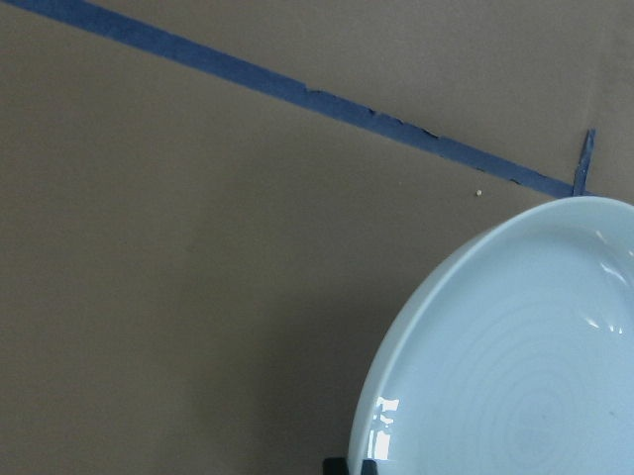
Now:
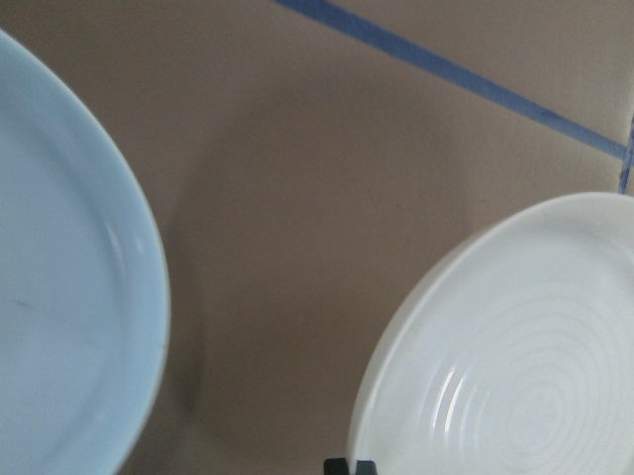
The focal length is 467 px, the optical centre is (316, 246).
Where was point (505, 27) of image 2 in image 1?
out of view
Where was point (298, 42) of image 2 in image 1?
out of view
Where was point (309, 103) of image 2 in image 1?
out of view
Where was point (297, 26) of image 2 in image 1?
out of view
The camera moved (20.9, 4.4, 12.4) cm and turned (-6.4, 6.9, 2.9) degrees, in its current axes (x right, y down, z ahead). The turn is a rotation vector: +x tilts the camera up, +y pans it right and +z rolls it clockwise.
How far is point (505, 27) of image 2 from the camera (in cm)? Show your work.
In image 1: out of view, so can't triangulate
Depth: about 26.8 cm
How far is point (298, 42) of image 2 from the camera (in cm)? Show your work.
In image 1: out of view, so can't triangulate
Depth: about 20.4 cm
